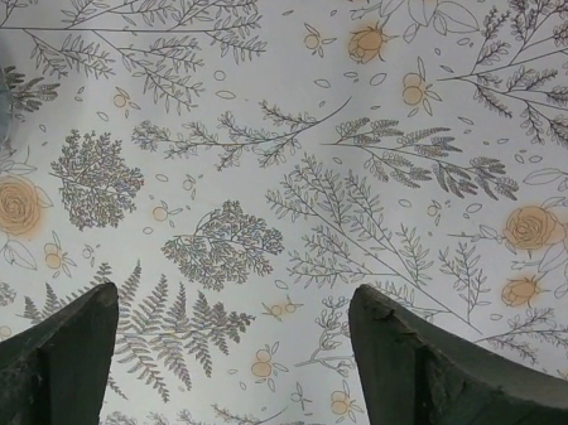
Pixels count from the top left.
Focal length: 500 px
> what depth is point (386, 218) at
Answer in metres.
roughly 0.302 m
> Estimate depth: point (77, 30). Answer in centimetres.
roughly 28.5 cm
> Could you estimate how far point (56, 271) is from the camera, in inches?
roughly 12.4 in
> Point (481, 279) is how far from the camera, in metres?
roughly 0.308 m
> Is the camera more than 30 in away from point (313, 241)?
no
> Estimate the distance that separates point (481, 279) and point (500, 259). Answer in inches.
roughly 0.6 in
